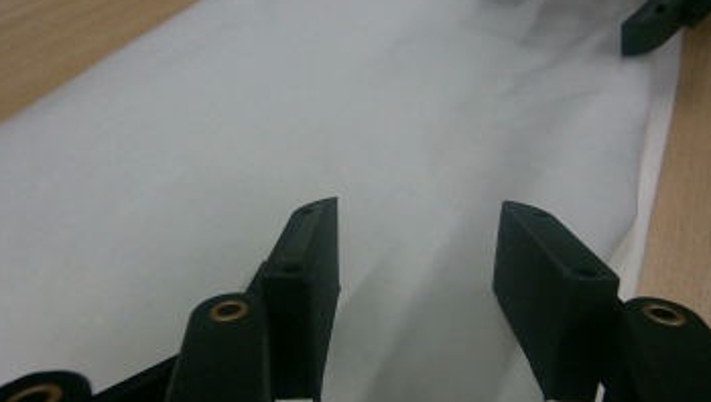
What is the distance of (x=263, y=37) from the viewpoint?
193mm

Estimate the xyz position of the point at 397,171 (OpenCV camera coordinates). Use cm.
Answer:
(1.5, -1.0, 15.3)

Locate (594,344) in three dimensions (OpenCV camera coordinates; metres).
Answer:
(0.038, 0.023, 0.068)

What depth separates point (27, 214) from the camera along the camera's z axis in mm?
134

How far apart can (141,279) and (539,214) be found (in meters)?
0.105

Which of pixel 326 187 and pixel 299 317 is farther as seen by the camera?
pixel 326 187

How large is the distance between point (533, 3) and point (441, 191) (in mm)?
145

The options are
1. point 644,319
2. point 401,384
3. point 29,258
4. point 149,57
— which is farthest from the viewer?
point 149,57

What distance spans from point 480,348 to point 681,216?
0.351 feet

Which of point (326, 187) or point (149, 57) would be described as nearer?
point (326, 187)

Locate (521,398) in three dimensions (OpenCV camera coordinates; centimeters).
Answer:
(3.5, 4.2, 9.1)

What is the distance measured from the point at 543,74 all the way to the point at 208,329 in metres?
0.180

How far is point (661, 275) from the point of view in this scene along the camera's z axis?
0.136 meters

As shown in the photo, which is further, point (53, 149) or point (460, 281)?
point (53, 149)

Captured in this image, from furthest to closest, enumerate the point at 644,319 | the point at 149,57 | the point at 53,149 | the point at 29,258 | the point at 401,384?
1. the point at 149,57
2. the point at 53,149
3. the point at 29,258
4. the point at 401,384
5. the point at 644,319

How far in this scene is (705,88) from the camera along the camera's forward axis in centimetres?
19.3

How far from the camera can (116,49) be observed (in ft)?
0.607

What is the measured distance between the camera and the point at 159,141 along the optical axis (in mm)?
154

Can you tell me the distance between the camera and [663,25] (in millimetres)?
175

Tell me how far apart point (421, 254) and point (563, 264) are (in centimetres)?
5.3

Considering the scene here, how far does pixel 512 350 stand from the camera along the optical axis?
9.7cm

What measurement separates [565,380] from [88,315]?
114mm

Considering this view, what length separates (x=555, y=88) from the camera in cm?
18.5
